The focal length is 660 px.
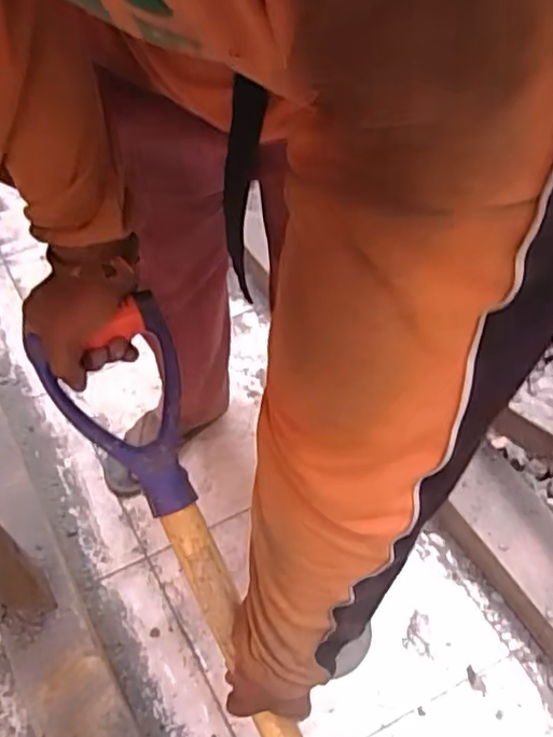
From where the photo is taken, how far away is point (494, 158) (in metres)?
0.183

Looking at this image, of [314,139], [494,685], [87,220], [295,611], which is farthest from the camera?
[494,685]

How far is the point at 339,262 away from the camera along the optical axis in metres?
0.246

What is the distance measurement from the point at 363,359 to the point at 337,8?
4.74 inches

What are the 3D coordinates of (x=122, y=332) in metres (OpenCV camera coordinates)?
(-0.123, -0.021, 0.550)

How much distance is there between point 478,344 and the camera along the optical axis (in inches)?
10.58

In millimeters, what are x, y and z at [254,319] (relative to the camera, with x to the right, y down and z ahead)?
(-41, -78, 1346)

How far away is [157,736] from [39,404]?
2.155ft

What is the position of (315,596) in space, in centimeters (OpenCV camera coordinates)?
(2.5, 14.7, 39.9)

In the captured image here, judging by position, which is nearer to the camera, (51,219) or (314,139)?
(314,139)

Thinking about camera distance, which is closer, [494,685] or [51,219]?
[51,219]

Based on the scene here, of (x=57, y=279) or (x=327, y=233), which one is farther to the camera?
(x=57, y=279)

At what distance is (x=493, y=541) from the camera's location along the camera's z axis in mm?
906

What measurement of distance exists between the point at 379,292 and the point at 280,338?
0.071 metres

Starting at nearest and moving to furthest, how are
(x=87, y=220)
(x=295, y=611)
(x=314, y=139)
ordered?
(x=314, y=139)
(x=295, y=611)
(x=87, y=220)

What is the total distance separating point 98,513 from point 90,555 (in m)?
0.076

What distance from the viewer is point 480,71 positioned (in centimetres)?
17.0

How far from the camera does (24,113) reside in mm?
447

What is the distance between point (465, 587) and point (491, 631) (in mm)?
76

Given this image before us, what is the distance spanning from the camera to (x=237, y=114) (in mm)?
526

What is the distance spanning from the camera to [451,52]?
0.562 ft

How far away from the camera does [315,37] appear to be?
20.0 cm

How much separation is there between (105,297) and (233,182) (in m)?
0.132
